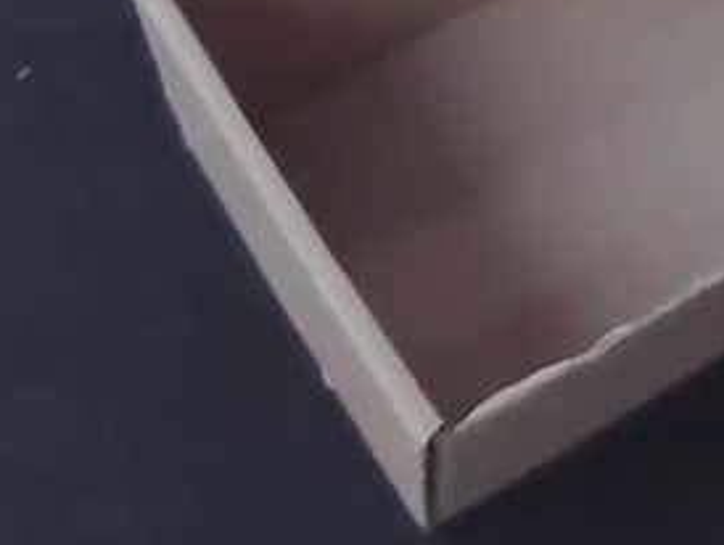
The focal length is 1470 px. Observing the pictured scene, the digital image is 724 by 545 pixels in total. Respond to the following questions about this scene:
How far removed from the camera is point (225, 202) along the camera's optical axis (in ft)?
1.260

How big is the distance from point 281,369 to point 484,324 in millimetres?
53

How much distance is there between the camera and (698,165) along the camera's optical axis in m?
0.386

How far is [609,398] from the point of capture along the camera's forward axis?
324mm

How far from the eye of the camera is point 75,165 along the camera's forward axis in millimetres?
395

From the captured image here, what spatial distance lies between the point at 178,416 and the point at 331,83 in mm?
101

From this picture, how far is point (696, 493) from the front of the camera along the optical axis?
35.6cm

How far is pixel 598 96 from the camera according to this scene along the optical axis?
0.395m

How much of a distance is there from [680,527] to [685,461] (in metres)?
0.017

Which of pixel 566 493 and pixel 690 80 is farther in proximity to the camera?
pixel 690 80

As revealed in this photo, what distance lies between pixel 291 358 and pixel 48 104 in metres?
0.103

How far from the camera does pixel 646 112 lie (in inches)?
15.44

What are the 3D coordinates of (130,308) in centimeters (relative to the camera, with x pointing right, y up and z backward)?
(-6.1, -1.0, -38.0)

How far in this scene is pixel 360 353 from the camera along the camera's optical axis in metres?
0.279

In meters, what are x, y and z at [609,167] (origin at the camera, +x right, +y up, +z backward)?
(0.066, 0.028, -0.387)

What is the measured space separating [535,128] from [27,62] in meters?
0.146

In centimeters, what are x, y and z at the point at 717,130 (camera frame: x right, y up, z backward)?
(9.7, 3.8, -39.0)

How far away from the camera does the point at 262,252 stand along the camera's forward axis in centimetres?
35.6

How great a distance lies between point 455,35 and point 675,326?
138mm
